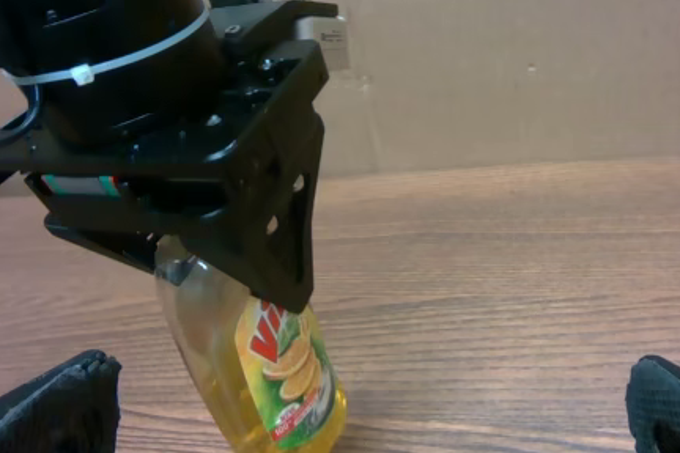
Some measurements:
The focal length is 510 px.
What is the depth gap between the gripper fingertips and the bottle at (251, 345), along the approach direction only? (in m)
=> around 0.08 m
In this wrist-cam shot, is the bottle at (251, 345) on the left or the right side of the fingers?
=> left
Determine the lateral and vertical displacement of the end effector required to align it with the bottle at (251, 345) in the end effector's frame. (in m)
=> left 0.05 m, then down 0.07 m
